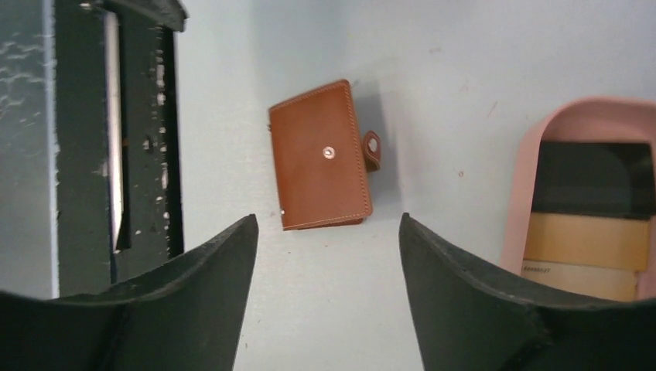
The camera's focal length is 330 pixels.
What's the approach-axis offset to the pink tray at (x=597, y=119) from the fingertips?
About 10.6 centimetres
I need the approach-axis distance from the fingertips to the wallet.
About 9.4 centimetres
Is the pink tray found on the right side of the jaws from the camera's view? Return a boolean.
True
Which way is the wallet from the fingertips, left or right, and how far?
Left: 0.3 centimetres
